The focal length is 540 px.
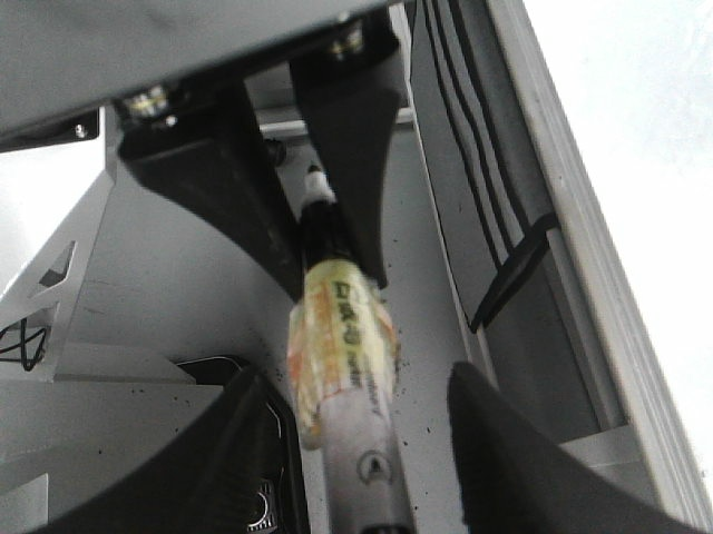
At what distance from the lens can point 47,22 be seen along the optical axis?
0.073 metres

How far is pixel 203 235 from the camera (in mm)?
1191

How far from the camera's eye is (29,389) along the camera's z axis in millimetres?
494

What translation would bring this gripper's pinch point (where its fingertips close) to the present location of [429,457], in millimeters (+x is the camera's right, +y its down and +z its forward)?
(123, 335, 876)

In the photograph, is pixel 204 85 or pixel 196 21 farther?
pixel 204 85

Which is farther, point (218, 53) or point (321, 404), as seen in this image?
point (321, 404)

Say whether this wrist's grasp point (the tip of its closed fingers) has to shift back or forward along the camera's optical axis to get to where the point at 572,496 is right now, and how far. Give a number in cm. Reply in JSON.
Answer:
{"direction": "back", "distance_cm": 4.8}

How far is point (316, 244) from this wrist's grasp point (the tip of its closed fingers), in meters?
0.047

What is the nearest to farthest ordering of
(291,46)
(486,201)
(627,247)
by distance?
(291,46), (627,247), (486,201)

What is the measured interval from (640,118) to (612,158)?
0.021 metres

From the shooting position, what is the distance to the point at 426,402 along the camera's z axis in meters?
1.035

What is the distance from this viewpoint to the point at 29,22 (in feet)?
0.240

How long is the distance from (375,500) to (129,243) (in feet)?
3.953

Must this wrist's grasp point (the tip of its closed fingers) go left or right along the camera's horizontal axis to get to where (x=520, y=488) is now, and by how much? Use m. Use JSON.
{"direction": "right", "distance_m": 0.020}

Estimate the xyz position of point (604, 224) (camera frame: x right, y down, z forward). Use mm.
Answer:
(118, -15, 265)

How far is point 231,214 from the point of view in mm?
123

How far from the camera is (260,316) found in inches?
43.70

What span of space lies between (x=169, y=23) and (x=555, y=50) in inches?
10.70

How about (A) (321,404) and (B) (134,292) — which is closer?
(A) (321,404)

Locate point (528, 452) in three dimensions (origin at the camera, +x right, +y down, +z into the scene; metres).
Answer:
(0.025, 0.029, 0.080)

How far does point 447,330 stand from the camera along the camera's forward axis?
1.092 m

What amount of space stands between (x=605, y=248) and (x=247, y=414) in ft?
0.724

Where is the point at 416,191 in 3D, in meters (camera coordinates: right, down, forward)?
(0.124, -0.143, 1.225)

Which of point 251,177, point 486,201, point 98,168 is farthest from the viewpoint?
point 486,201

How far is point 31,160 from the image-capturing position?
411 millimetres

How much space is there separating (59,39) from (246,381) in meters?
0.064

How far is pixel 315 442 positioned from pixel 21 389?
1.571 feet
